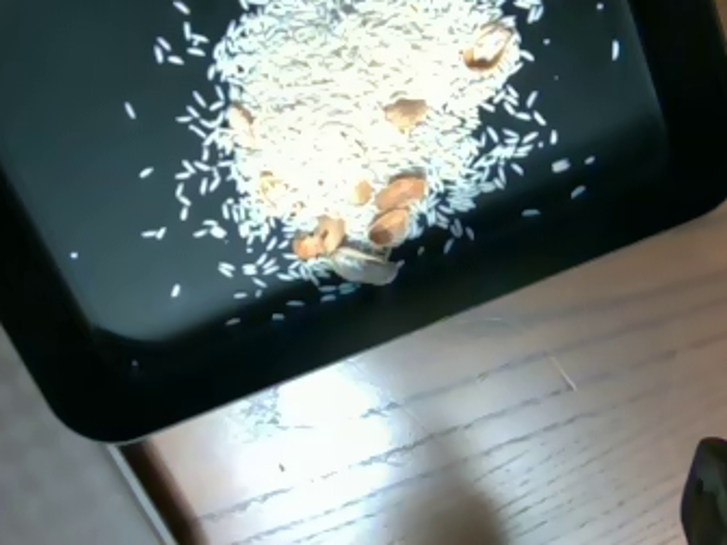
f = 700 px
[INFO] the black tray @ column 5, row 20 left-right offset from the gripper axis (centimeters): left 12
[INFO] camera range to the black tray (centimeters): 26
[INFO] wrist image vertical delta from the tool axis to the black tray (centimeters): up 4
